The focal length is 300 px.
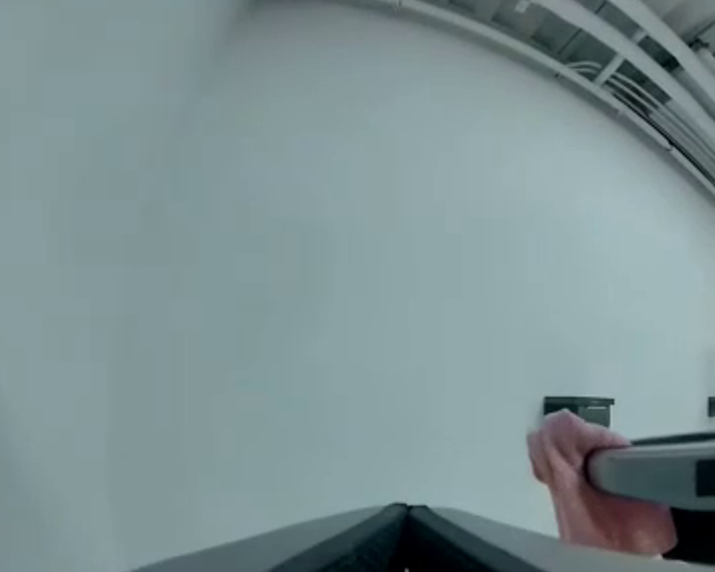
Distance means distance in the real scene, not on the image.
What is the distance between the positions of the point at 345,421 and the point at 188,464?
0.349 metres

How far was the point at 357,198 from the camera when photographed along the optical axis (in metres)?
0.785

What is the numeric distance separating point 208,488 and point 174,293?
42.5 cm

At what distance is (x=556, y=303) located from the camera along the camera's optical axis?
0.774m

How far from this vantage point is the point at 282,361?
628 mm

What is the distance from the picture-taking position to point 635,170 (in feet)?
3.604

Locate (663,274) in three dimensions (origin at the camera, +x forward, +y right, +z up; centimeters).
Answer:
(92.1, 124.8, 12.5)

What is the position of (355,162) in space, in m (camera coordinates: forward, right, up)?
(0.823, -0.010, 0.332)

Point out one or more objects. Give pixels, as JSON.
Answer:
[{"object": "cloth", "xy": [577, 506]}]

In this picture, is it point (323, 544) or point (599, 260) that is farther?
point (599, 260)

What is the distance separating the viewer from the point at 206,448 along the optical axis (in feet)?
1.795

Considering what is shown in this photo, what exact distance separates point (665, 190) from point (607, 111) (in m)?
0.497

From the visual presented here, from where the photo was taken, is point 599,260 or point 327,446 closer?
point 327,446

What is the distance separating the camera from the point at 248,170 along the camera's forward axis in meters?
0.773

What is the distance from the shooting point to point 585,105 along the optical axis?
1174 mm

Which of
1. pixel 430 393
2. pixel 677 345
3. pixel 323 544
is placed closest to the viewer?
pixel 323 544

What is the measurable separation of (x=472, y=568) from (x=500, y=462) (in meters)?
0.724

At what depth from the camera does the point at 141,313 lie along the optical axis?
2.044 ft
